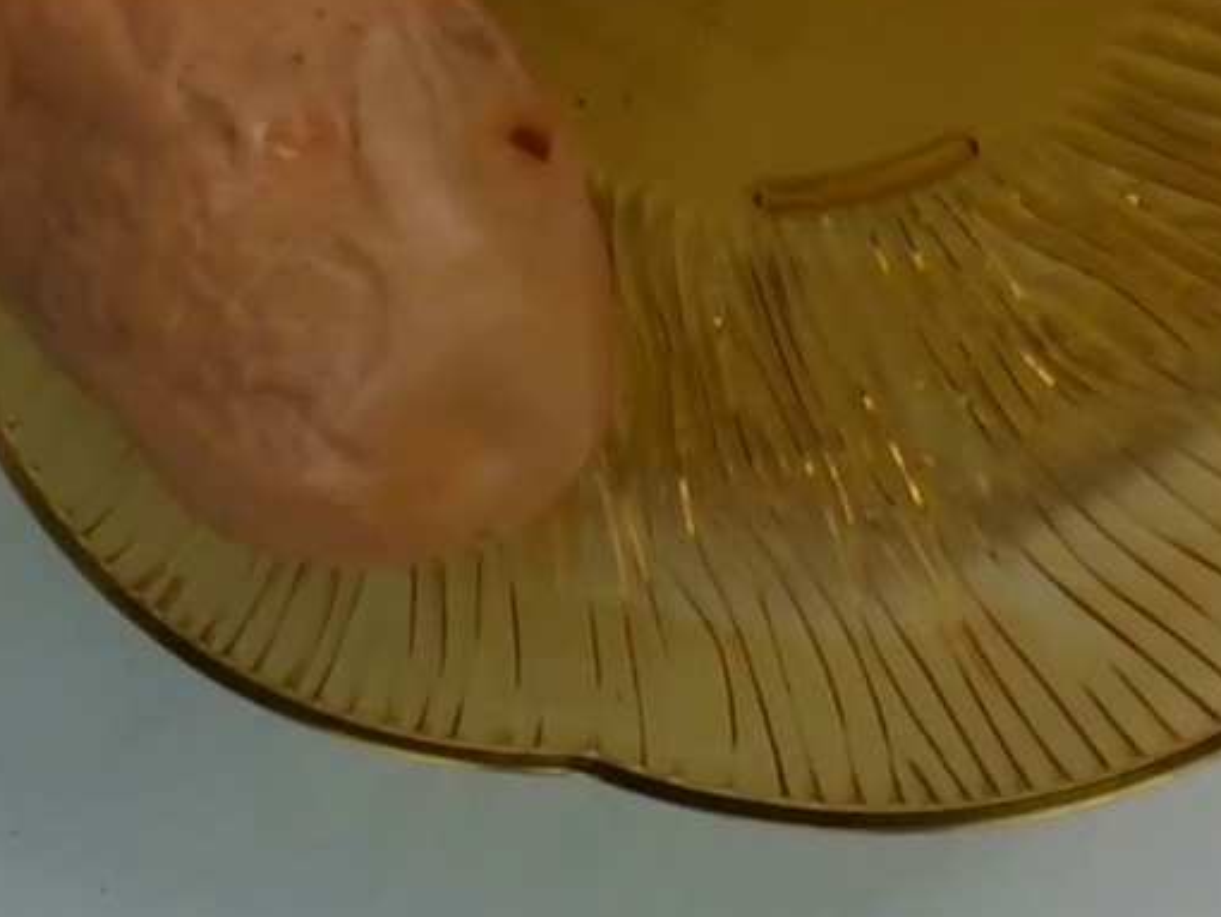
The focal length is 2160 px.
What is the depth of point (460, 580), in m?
0.27
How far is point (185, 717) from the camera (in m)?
0.30
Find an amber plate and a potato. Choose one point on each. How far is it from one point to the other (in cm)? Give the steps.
Amber plate: pixel (1212, 166), depth ≈ 26.4 cm
Potato: pixel (264, 159), depth ≈ 22.1 cm
Gap across the image ≈ 11.5 cm
Depth gap = 26.4 - 22.1 = 4.3 cm
Straight-line distance = sqrt(gap across the image^2 + depth gap^2) = sqrt(11.5^2 + 4.3^2) = 12.3 cm
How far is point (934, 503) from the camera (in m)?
0.27
